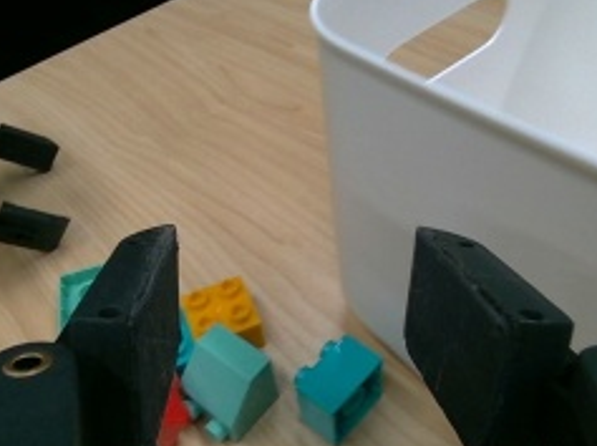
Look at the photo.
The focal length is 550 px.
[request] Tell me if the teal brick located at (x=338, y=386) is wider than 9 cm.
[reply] no
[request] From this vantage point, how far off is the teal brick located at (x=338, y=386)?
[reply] Estimated at 20.9 cm.
